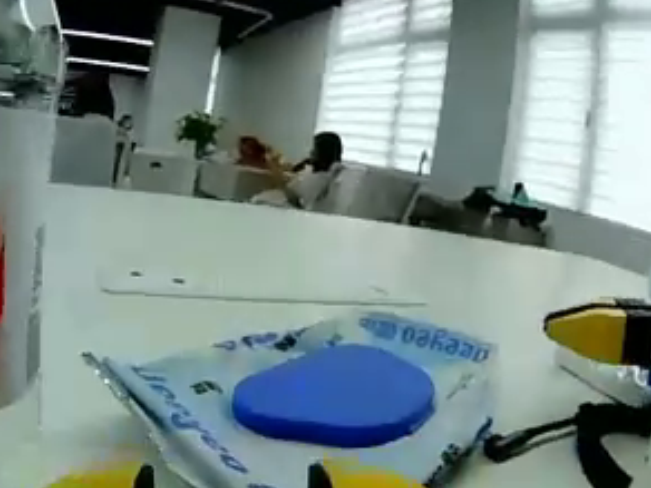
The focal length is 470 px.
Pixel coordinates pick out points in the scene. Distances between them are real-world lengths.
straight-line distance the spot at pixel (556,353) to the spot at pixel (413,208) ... 2.7 meters
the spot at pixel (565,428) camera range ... 0.2 meters
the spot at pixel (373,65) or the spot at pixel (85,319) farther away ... the spot at pixel (373,65)
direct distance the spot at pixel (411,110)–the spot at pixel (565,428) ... 3.7 meters
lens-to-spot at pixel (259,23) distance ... 5.4 meters
